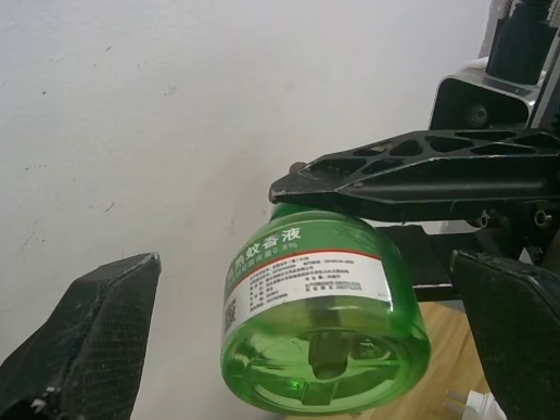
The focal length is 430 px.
How far away does the green liquid bottle at (x=320, y=309) sit from the point where this was shot? Reply in plain English.
The distance between the lens and the green liquid bottle at (x=320, y=309) is 0.084 m.
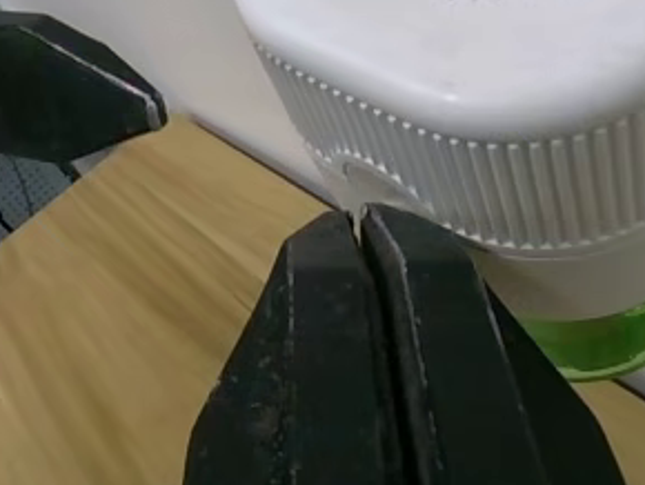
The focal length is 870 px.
How far away does pixel (x=399, y=354) sit from the point where this was shot? Reply in plain English.
The distance between the lens and pixel (x=399, y=354) is 0.071 m.
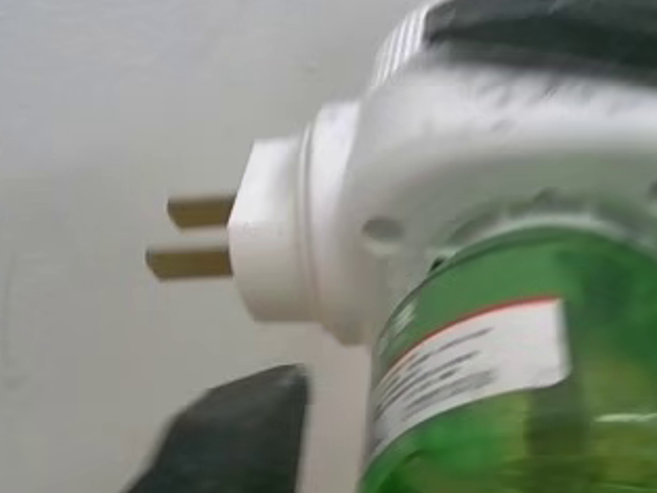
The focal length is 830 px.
How far away does pixel (x=345, y=215) sit from the point where this was shot? Reply in plain English.
The distance between the lens and pixel (x=345, y=215) is 0.095 m.
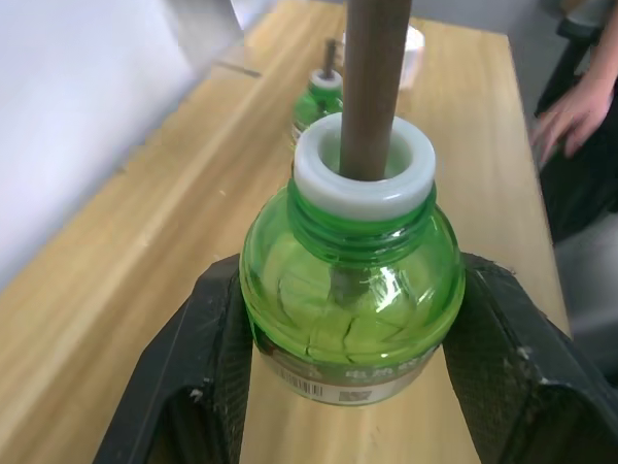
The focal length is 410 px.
How far away does pixel (x=302, y=284) sit from the point where this was shot? Reply in plain English.
The distance between the lens and pixel (x=302, y=284) is 0.069 m.
